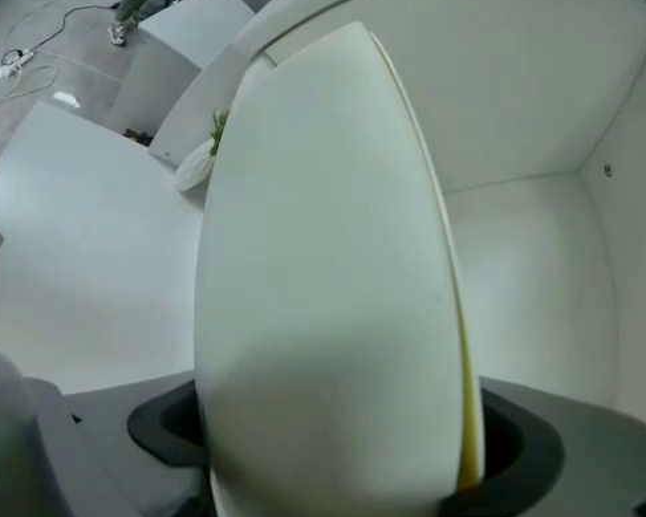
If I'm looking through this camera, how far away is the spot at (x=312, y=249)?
7.2 cm

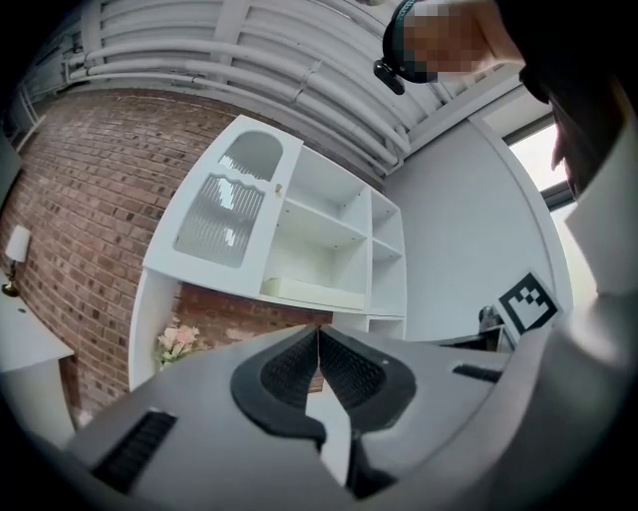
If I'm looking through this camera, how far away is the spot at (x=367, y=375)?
6.1 cm

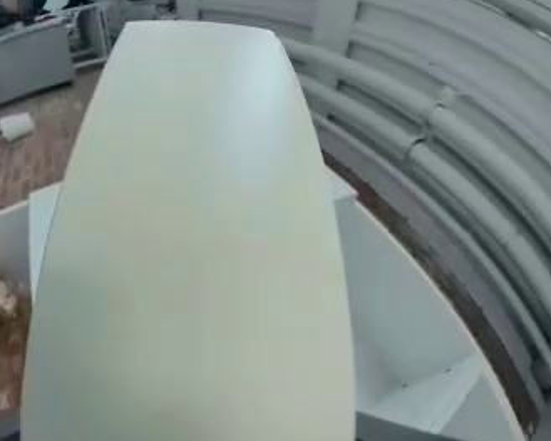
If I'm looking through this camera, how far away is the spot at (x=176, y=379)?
3.9 cm

